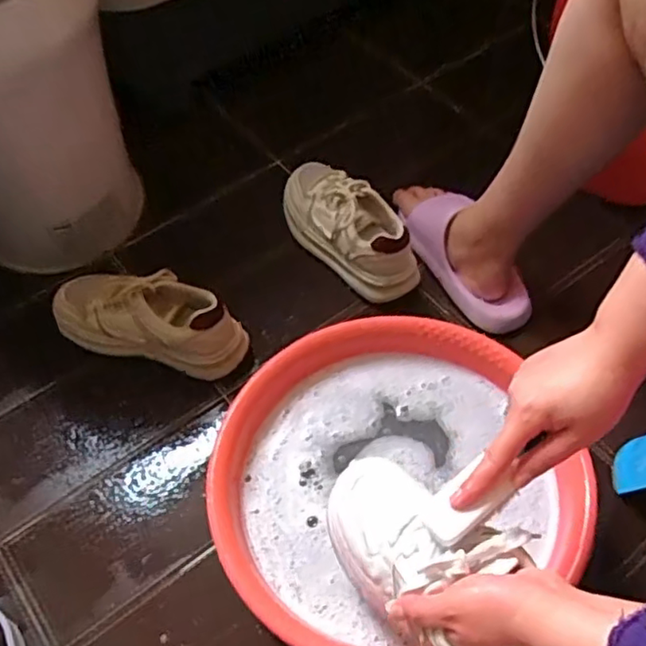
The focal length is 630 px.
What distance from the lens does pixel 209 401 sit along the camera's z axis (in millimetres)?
800

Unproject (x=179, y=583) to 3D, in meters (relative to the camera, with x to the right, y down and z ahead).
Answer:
(-0.154, 0.279, 0.655)

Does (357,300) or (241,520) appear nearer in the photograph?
(241,520)

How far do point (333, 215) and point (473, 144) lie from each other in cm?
42.7

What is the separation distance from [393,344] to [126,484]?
0.35 meters

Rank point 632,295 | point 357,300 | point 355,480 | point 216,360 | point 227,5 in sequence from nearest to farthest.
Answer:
point 632,295 → point 355,480 → point 216,360 → point 357,300 → point 227,5

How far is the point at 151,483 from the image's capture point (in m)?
0.73

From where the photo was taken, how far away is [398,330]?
0.70 metres

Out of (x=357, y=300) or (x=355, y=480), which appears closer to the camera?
(x=355, y=480)

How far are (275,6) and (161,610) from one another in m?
0.97

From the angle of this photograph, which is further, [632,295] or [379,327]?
[379,327]

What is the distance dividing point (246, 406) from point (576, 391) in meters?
0.34

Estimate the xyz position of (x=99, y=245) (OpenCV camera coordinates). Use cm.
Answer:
(-31.2, -10.5, 91.9)

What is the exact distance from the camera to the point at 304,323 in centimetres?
88.0

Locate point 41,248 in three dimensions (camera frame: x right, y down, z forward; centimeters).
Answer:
(-38.0, -9.7, 89.0)

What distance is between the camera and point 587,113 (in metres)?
0.62

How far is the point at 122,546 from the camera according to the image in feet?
2.26

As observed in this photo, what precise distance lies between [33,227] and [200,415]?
0.33 meters

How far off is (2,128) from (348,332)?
417 millimetres

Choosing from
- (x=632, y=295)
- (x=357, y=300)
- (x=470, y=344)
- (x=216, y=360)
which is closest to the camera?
(x=632, y=295)

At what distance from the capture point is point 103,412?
0.81 metres

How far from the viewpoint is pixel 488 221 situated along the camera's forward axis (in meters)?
0.78

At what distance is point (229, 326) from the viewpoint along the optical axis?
784 millimetres
